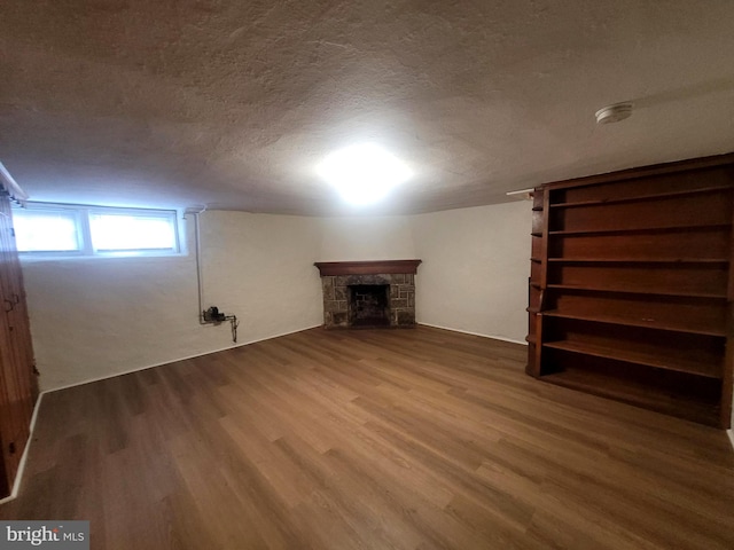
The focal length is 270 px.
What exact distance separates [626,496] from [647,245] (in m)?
1.92

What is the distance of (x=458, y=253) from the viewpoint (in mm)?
4148

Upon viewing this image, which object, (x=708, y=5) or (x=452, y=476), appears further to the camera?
(x=452, y=476)

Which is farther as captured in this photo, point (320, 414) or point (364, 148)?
point (320, 414)

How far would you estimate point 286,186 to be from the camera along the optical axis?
2.30m

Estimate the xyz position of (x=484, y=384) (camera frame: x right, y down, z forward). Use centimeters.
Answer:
(112, 104, 258)

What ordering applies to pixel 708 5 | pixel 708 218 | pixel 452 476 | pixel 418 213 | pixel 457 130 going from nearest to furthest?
1. pixel 708 5
2. pixel 457 130
3. pixel 452 476
4. pixel 708 218
5. pixel 418 213

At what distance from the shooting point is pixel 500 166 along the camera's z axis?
1936 mm

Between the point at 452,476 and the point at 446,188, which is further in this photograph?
the point at 446,188

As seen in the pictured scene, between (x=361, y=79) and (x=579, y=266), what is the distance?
2741 millimetres

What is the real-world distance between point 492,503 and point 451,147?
6.26 feet

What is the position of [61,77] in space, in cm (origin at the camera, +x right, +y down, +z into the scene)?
(-93, -60, 82)

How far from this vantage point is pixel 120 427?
6.77ft

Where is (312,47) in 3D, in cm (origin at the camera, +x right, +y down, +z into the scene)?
(-15, -63, 75)

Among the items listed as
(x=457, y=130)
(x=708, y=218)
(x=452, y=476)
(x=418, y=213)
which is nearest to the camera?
(x=457, y=130)

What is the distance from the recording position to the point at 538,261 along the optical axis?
2689mm

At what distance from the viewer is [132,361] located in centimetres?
307

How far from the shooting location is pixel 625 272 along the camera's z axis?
2.38 meters

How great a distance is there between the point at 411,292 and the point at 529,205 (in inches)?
83.6

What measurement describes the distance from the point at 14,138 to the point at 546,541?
2990mm

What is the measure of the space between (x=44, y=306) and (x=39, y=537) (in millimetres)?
2268

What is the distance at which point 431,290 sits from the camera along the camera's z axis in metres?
4.54

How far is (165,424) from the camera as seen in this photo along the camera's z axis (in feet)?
6.82
